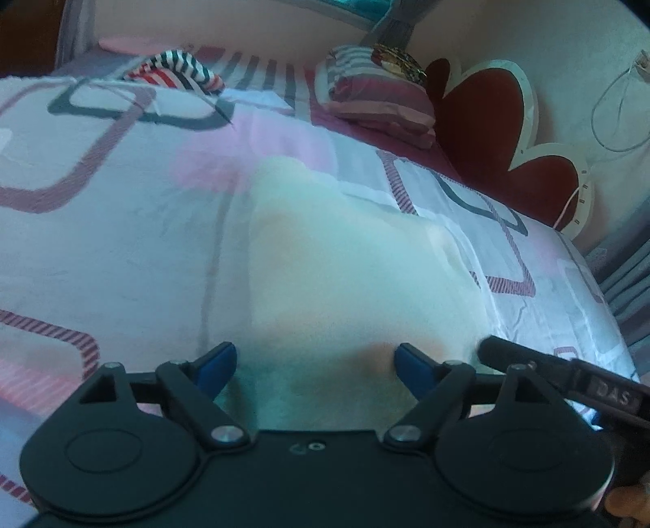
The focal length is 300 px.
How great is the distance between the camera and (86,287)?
14.2 cm

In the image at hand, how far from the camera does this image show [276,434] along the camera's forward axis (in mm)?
61

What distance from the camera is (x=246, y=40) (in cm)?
129.5

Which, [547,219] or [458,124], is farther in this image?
[458,124]

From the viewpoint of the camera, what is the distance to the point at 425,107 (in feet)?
3.57

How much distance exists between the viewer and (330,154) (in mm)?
337

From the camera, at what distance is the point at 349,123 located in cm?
110.9

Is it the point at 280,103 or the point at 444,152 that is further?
the point at 444,152

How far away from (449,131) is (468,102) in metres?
0.19

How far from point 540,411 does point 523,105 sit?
130.9 cm

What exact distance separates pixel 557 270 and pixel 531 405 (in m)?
0.57

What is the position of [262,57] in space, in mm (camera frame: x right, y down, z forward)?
(-322, -1239, 1365)

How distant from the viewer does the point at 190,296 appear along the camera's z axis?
16.9cm

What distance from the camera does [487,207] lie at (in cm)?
46.3

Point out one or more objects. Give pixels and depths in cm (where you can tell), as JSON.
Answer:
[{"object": "red heart-shaped headboard", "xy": [500, 134], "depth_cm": 98.1}, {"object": "patterned bedspread", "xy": [102, 244], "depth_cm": 16.2}, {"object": "pale cream garment", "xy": [345, 260]}]

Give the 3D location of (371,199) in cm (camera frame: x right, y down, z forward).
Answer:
(5.6, -8.2, 31.4)

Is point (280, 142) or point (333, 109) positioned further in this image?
point (333, 109)

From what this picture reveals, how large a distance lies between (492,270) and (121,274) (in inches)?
15.33
